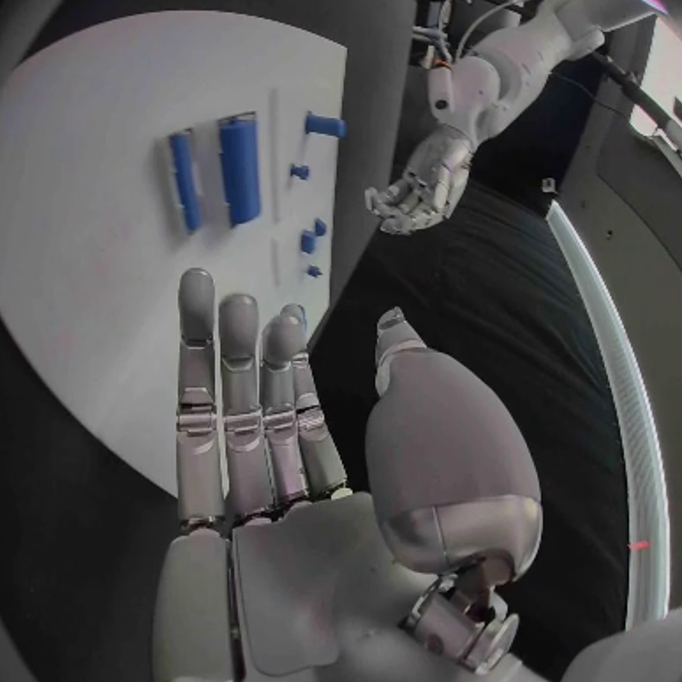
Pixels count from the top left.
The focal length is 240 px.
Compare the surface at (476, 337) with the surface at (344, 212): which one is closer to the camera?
The surface at (344, 212)
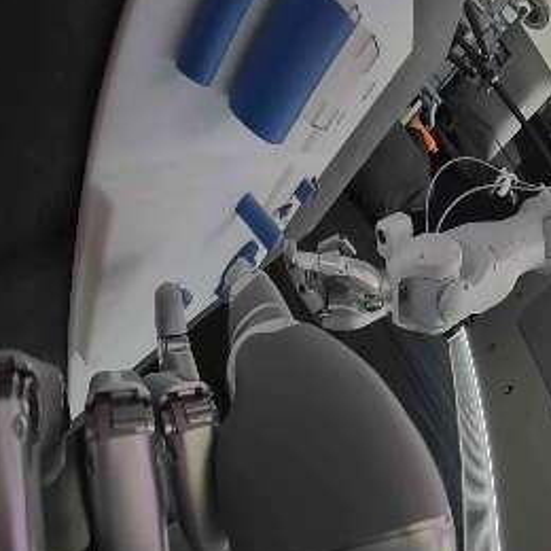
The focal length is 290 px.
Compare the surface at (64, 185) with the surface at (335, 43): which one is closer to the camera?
The surface at (64, 185)
